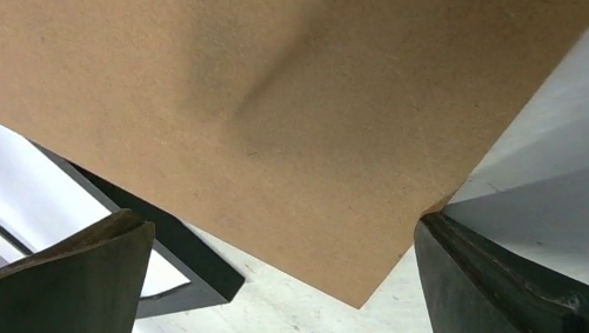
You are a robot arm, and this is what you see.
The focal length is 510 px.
Input: For this image, determine the depth of the spot at (216, 221). [centimeters] Return JSON.
Output: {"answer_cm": 20.7}
Input: Depth estimate for the cardboard @ (208, 15), please. [centimeters] Return JSON.
Output: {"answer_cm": 12.6}
Input: Can you tell how far the spot at (169, 315) is from the camera, in centimeters? Return JSON.
Output: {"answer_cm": 42.1}
